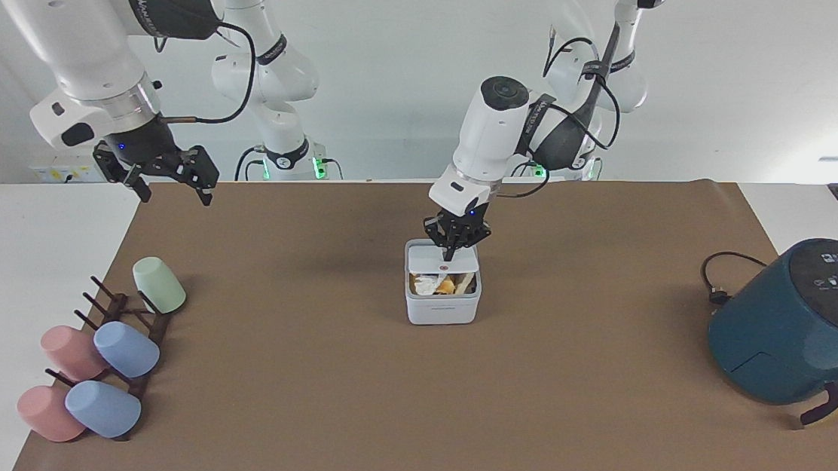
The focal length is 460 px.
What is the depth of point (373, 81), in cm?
168.6
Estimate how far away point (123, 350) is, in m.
0.83
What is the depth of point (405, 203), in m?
1.20
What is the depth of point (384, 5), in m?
1.47
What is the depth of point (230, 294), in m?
1.02
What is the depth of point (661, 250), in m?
1.12
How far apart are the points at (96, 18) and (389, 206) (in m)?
0.77
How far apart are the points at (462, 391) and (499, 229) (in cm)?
43.5
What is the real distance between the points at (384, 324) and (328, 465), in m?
0.30
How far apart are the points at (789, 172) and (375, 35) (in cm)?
195.6
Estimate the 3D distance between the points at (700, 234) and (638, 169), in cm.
104.4
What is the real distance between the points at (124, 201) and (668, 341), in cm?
133.2
